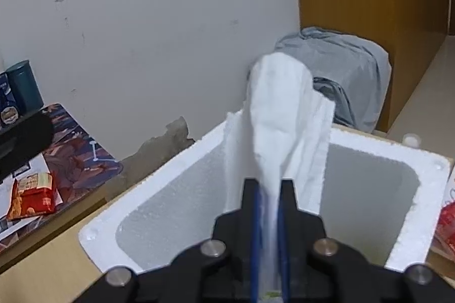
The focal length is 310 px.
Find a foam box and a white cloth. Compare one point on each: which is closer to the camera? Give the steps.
Foam box: pixel (382, 191), depth ~ 20.2 cm
White cloth: pixel (279, 137), depth ~ 13.2 cm
Compare the depths: 13.2 < 20.2
Closer to the camera: white cloth
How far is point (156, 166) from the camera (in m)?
1.23
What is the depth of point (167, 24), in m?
1.11
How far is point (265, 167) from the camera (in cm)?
12.0
